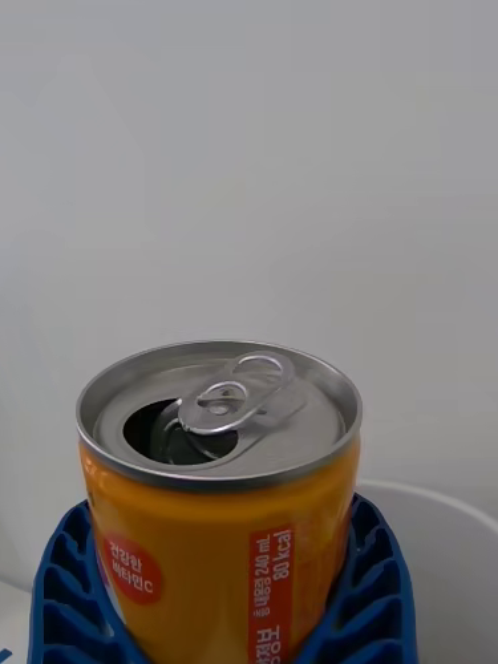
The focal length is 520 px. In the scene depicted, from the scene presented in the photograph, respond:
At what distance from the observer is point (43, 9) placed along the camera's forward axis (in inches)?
17.82

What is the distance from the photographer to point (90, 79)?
1.449ft

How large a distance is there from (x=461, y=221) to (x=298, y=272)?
0.113m

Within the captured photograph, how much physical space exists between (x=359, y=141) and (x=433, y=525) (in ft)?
0.791

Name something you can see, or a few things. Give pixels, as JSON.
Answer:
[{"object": "can", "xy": [221, 506]}]

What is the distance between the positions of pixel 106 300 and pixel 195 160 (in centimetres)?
16.1

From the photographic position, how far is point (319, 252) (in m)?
0.367

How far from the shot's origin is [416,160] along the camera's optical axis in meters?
0.325

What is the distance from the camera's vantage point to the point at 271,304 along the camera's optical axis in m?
0.391

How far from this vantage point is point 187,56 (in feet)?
1.280

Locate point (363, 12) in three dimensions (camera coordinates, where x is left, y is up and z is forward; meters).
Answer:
(-0.071, 0.200, 0.325)

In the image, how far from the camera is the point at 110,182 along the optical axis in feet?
1.483

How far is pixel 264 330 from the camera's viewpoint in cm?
39.8

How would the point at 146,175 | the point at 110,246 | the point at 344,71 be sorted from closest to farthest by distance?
1. the point at 344,71
2. the point at 146,175
3. the point at 110,246

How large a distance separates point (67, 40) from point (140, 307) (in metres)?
0.245

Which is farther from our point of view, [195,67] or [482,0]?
[195,67]

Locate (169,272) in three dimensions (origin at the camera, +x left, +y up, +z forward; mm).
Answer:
(68, 50, 438)

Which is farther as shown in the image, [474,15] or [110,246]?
[110,246]
